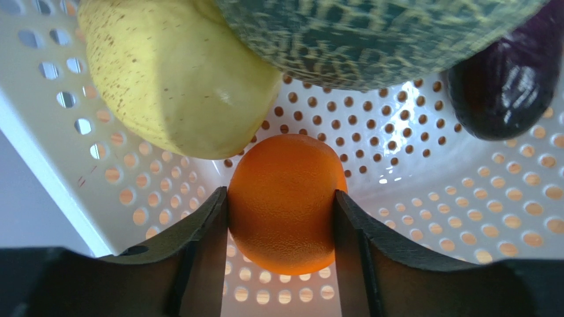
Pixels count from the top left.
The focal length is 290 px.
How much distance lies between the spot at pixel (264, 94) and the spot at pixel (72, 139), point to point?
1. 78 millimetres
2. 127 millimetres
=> 1
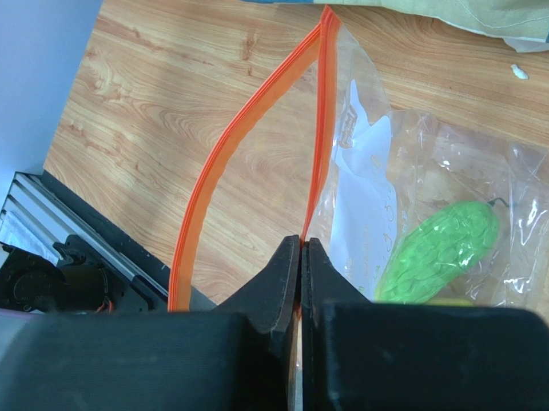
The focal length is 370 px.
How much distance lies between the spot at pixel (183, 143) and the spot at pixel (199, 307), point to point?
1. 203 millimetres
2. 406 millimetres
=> 1
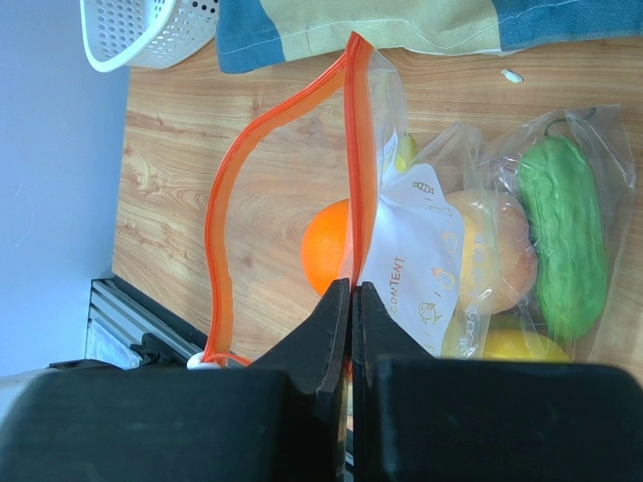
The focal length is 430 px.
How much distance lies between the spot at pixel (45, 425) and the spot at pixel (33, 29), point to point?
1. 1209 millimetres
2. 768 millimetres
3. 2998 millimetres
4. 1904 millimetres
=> 2
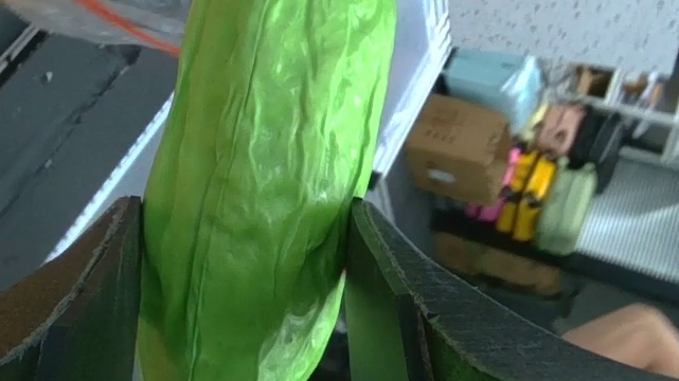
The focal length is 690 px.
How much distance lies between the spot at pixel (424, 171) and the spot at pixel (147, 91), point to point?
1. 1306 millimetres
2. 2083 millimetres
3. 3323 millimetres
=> 3
